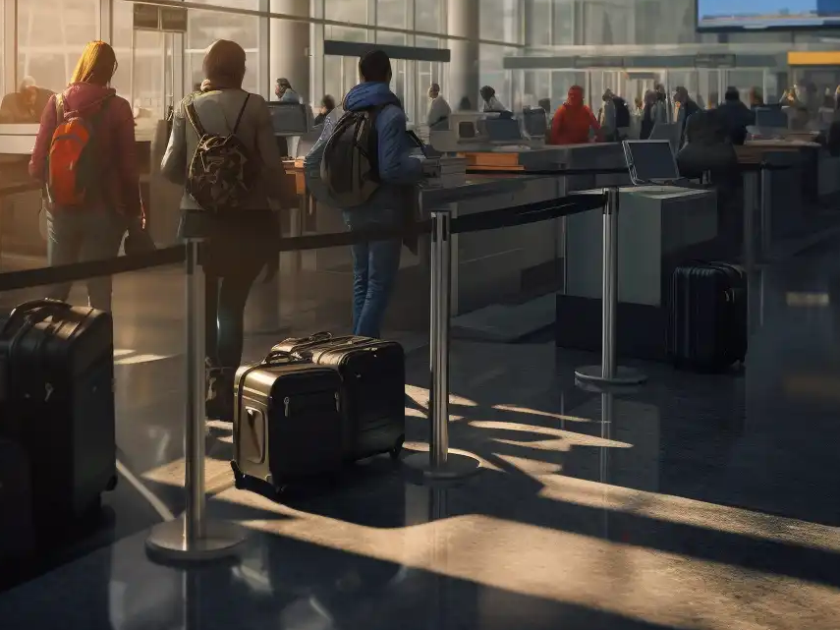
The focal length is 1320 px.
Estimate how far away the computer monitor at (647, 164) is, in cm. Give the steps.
Opposite edges: (625, 161), (676, 161)
Actual size ≈ 33.2 cm
Size in the image = 676 − 625 = 51 px
Distance = focal length × actual size / size in the image = 1320 × 33.2 / 51 = 859.3 cm
